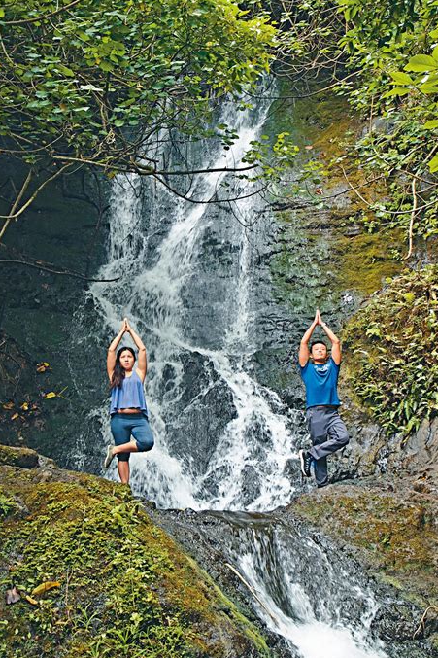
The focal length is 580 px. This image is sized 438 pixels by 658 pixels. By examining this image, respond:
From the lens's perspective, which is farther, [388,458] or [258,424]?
[258,424]

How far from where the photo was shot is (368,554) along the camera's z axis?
5843 mm

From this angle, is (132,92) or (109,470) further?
(109,470)

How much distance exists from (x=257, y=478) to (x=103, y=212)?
680 cm

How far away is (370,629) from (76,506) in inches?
113

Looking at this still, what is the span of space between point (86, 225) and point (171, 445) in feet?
17.5

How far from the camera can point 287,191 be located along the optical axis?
11502mm

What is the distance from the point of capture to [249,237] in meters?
11.5

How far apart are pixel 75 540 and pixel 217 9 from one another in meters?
6.50

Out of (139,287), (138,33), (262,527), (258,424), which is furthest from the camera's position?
(139,287)

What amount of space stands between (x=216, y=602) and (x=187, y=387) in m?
6.33

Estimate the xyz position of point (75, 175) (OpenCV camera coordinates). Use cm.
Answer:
(-309, -330, 1253)

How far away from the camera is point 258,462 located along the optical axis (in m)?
8.73

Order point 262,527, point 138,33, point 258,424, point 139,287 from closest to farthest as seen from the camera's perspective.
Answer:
point 262,527, point 138,33, point 258,424, point 139,287

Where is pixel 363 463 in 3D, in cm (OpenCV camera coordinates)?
(190, 176, 767)

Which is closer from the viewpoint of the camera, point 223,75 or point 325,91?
point 223,75

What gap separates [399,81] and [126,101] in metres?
5.07

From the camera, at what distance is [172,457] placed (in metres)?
9.32

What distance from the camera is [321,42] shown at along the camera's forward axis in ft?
39.9

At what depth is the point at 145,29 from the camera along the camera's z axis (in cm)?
708

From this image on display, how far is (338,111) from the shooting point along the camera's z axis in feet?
41.0

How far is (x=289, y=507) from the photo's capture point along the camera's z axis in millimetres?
6770

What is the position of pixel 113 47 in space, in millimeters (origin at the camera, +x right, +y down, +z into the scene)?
(-1059, -2819, 5812)
